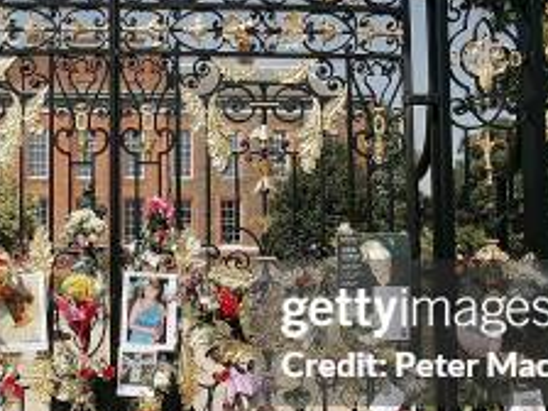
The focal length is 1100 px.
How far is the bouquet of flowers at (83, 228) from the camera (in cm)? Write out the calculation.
Edge pixels: (63, 229), (108, 229)
Actual size ~ 25.7 cm
Size in pixels = 108 - 63 = 45 px
Depth = focal length * actual size / size in pixels = 1100 * 25.7 / 45 = 628.2 cm
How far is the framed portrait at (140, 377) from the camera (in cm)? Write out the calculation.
Edge pixels: (136, 352), (136, 397)
Actual size ~ 25.3 cm
Size in pixels = 397 - 352 = 45 px
Depth = focal length * actual size / size in pixels = 1100 * 25.3 / 45 = 618.4 cm
